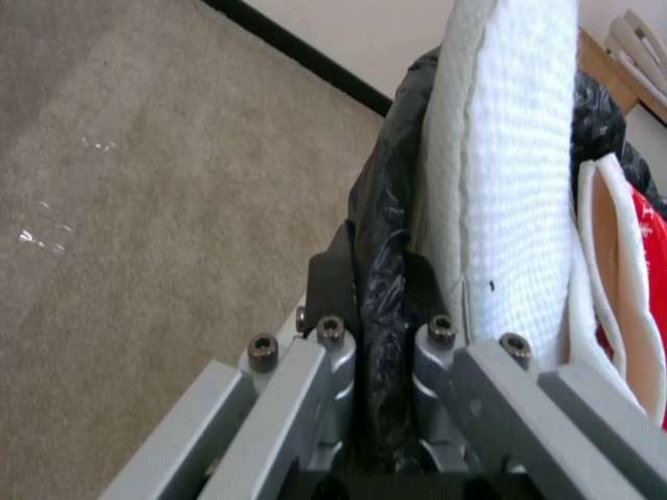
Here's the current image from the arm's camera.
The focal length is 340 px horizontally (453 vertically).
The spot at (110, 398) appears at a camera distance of 381 millimetres.
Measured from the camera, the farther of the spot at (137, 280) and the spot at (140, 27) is the spot at (140, 27).
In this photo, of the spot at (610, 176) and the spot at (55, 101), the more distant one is the spot at (55, 101).
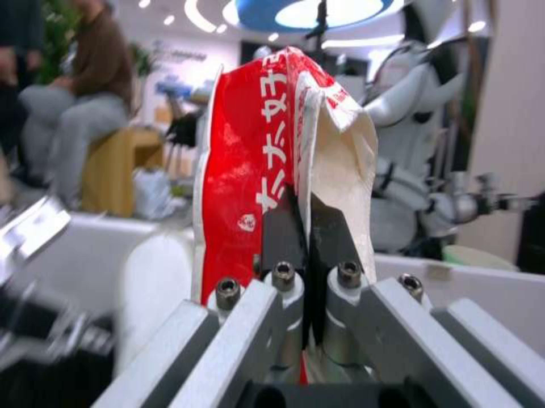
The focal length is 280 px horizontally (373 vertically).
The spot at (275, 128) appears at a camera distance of 148 millimetres.
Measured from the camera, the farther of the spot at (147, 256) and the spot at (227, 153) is the spot at (147, 256).
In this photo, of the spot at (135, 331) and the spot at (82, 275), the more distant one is the spot at (82, 275).
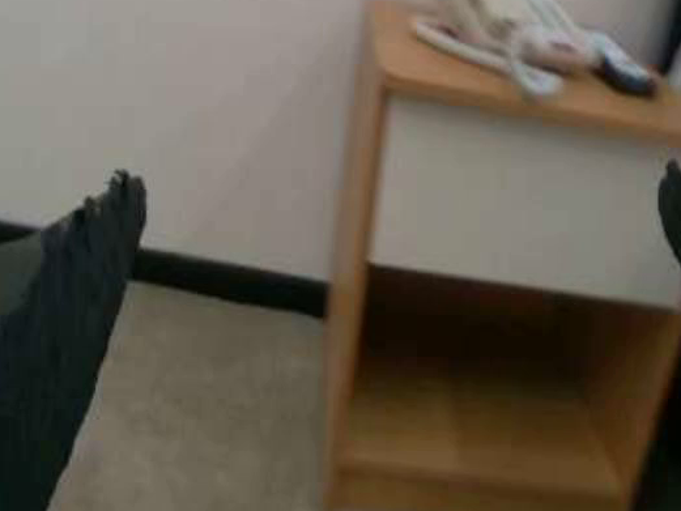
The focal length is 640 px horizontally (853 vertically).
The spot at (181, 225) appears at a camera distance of 1075 millimetres.
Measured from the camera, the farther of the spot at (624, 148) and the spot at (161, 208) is the spot at (161, 208).
